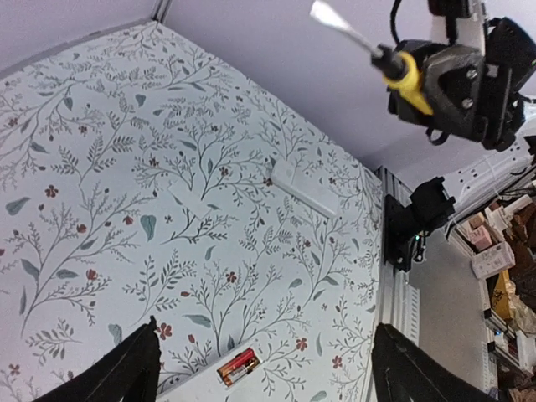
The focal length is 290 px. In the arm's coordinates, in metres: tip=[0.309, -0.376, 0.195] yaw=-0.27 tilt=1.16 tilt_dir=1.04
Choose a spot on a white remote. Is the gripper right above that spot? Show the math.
White remote: pixel (286, 176)
Where the gripper would land: (161, 360)
Error right in the picture: about 0.148 m
Error up in the picture: about 0.290 m
Picture right, in the arm's axes = (cos(yaw), sin(yaw)) = (cos(-0.27), sin(-0.27)) = (0.964, -0.267)
Picture up, in the arm's axes = (-sin(yaw), cos(yaw)) = (0.267, 0.964)
Move = error right * picture right + error up * picture up = 0.148 * (0.964, -0.267) + 0.290 * (0.267, 0.964) = (0.220, 0.240) m
New position = tip + move = (0.309, -0.376) + (0.220, 0.240) = (0.529, -0.136) m
Length of the move = sqrt(0.220^2 + 0.240^2) = 0.326 m
Lined up (within 0.02 m)? 0.326 >= 0.02, so no
